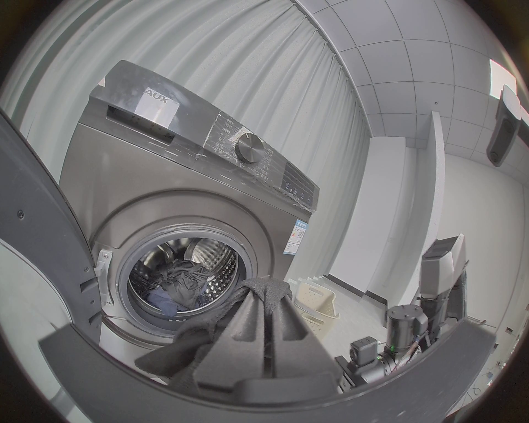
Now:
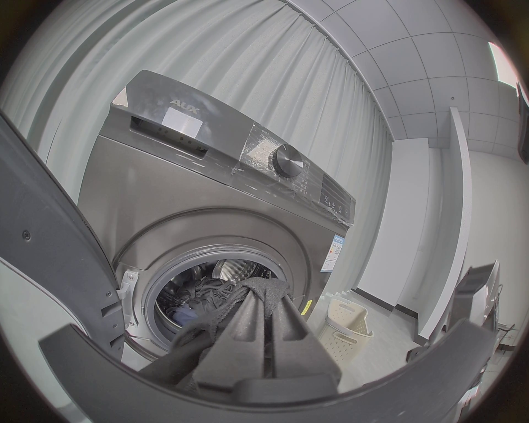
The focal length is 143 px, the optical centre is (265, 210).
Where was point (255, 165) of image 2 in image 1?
[218, 151]
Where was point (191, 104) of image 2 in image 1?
[162, 94]
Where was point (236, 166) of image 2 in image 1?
[200, 152]
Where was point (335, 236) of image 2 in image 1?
[298, 221]
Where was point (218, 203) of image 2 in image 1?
[183, 186]
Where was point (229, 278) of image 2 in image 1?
[201, 262]
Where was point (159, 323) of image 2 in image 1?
[133, 302]
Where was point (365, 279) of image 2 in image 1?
[336, 266]
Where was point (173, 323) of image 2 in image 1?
[147, 303]
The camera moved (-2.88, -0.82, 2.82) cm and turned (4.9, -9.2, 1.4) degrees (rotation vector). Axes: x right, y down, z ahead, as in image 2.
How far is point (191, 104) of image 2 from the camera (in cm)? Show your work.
Match in image 1: (162, 94)
Lens distortion: too large to triangulate
Estimated depth ≈ 16.5 cm
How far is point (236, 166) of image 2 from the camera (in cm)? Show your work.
Match in image 1: (200, 152)
Lens distortion: too large to triangulate
Estimated depth ≈ 21.0 cm
